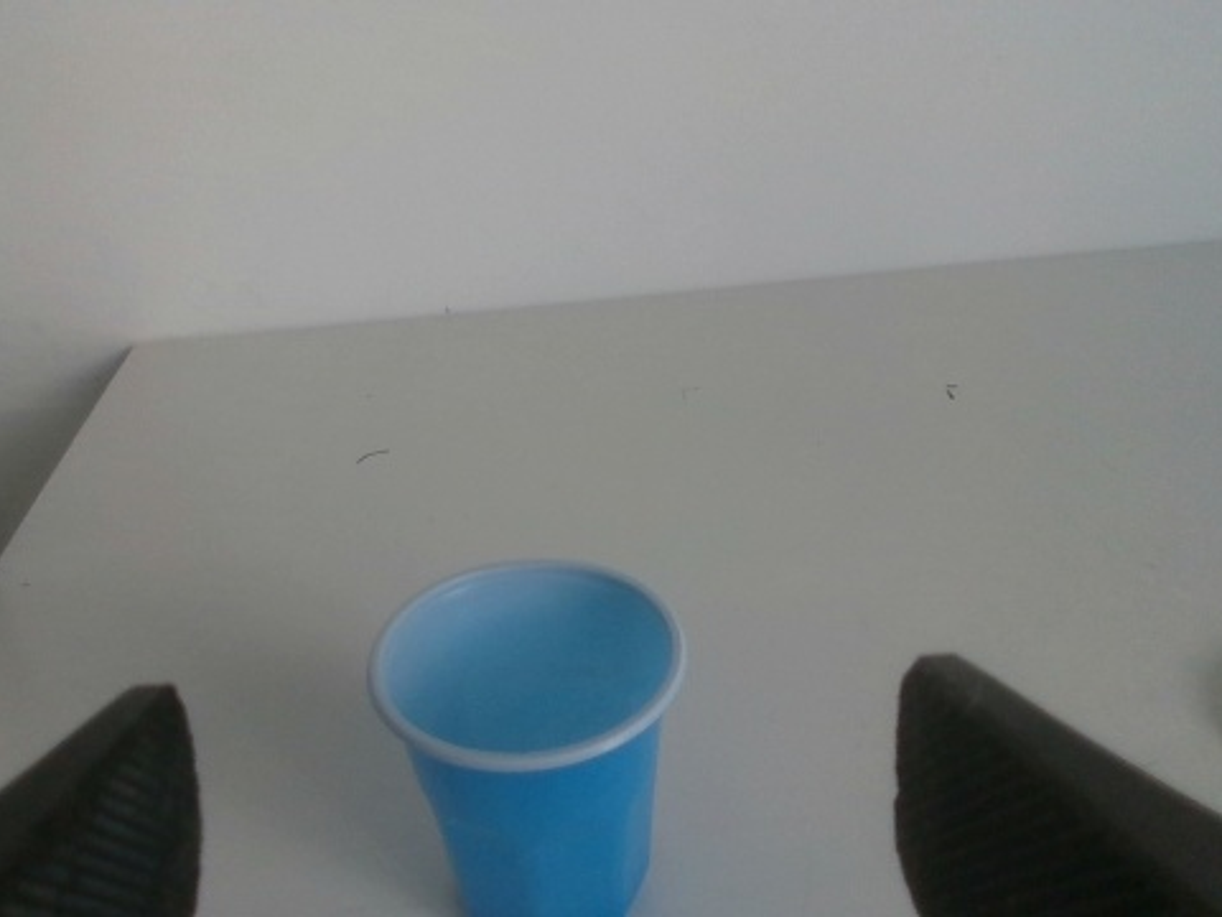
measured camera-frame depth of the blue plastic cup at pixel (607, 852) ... 11.1 inches
